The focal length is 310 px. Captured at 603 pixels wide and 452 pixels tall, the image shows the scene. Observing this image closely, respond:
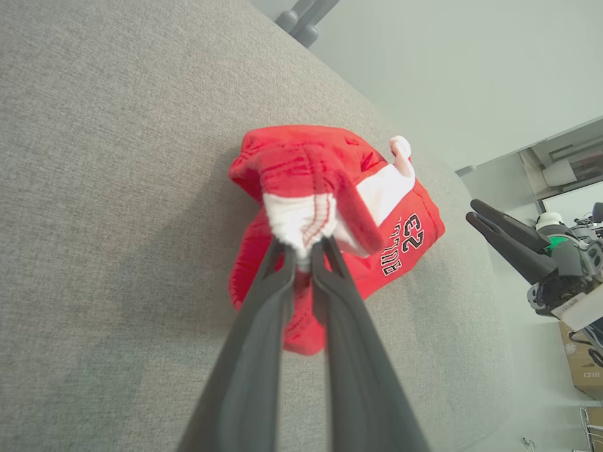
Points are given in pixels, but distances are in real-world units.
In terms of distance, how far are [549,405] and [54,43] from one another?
2520 millimetres

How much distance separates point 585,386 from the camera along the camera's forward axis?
6.944 ft

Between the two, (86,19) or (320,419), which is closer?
(86,19)

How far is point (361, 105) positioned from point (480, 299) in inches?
14.38

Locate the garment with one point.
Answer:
(332, 169)

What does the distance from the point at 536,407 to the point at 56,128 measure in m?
2.222

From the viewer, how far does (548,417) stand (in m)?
1.677

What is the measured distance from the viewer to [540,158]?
12.038 ft

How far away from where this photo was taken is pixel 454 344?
15.64 inches

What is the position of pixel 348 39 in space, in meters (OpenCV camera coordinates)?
(0.111, -0.436, 0.700)

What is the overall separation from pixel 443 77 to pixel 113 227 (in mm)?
890

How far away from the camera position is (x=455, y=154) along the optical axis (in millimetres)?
1146

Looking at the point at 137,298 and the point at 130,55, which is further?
the point at 130,55

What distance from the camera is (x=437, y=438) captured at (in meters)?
0.327

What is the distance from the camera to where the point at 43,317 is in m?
0.135

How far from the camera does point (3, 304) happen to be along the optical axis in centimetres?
12.6

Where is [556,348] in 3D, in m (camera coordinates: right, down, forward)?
(1.838, 0.883, 2.207)

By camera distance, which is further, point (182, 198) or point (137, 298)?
point (182, 198)
